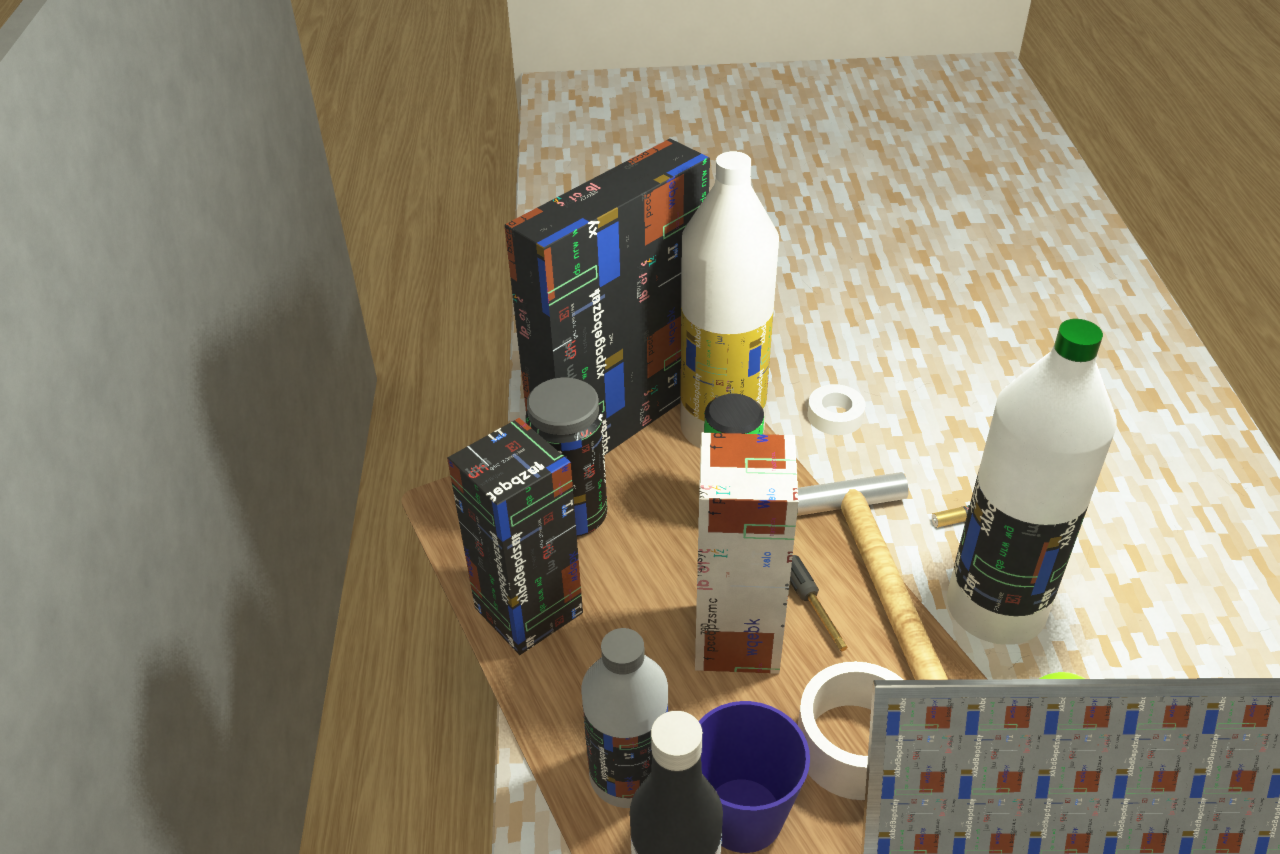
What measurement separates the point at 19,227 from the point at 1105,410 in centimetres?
82.3

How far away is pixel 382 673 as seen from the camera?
5.724 feet

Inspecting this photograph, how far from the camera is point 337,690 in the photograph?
172.4cm

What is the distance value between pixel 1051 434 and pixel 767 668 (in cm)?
30.7

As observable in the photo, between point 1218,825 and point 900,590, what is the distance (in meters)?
0.314

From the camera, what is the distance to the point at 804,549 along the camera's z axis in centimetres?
108.6

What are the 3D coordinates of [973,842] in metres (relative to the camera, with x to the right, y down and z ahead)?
(0.225, 0.280, 0.783)

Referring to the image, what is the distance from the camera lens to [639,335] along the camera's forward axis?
1.122m

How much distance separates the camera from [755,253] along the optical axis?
3.358 ft

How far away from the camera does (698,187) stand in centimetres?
107.4

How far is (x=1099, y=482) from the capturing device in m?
1.146

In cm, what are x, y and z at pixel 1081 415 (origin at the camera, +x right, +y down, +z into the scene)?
(32.0, -0.8, 84.0)

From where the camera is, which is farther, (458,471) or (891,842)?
(458,471)

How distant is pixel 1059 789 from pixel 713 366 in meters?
0.496

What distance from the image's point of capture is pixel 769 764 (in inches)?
34.98

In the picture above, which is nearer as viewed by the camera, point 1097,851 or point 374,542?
point 1097,851

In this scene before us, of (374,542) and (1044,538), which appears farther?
(374,542)
